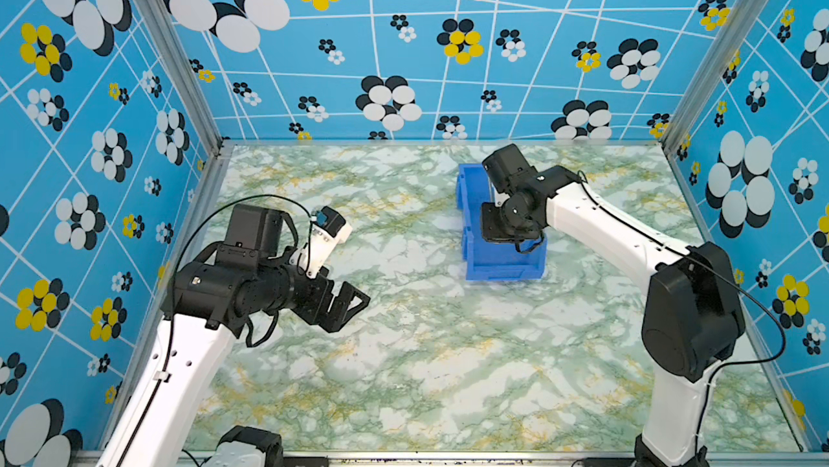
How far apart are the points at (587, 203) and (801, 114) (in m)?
0.541
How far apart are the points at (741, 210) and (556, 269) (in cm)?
40.3
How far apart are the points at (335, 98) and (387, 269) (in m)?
0.448
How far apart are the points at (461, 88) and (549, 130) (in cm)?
27.4
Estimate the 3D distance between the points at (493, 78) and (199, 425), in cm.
92.0
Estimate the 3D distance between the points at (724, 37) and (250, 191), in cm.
110.2
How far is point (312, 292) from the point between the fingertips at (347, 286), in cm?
10.4
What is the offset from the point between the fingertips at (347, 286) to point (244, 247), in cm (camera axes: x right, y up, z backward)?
-9.2, 8.4, 18.2
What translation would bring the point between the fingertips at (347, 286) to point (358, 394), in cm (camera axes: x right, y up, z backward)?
0.5, -21.4, -11.2
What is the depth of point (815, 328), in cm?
82.1
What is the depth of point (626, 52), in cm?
106.8
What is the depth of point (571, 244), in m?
1.036
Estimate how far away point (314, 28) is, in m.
1.019
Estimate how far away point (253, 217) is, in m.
0.550
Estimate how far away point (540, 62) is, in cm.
109.2
